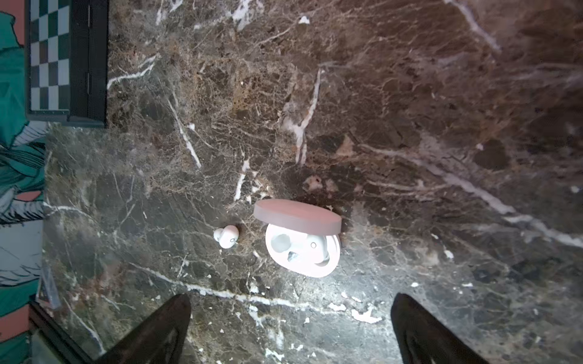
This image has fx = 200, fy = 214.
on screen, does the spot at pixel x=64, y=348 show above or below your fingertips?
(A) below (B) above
(A)
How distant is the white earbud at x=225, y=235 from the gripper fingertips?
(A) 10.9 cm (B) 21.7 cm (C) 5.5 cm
(A)
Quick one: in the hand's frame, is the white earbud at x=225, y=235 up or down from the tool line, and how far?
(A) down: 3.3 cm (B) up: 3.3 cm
(A)
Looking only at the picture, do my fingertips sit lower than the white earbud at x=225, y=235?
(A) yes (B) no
(A)
